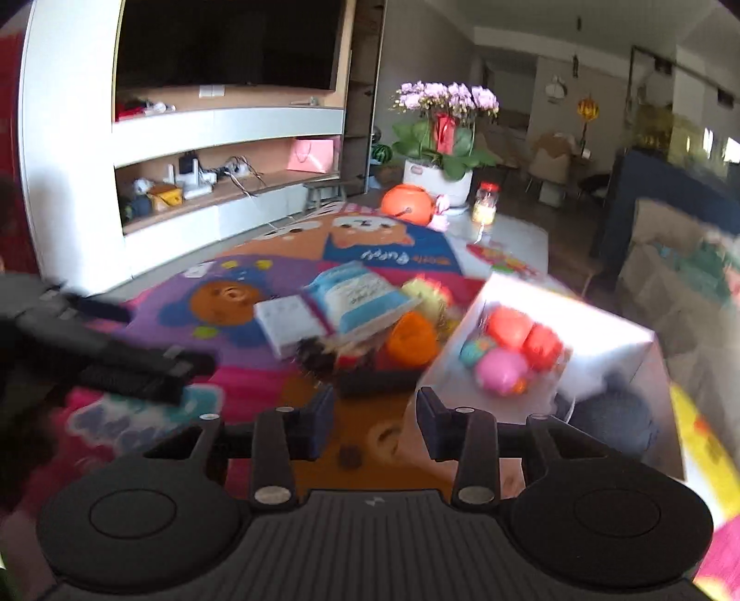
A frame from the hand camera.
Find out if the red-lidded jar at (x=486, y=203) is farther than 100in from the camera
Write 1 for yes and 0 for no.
0
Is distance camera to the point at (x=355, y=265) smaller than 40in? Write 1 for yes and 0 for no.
1
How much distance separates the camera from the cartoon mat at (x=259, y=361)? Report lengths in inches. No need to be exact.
~12in.
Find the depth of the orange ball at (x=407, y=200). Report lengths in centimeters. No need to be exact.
~90cm.
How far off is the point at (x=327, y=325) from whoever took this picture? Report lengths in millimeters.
~338mm.
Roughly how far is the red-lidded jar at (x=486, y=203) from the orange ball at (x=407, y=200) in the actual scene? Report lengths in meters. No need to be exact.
~0.39m.
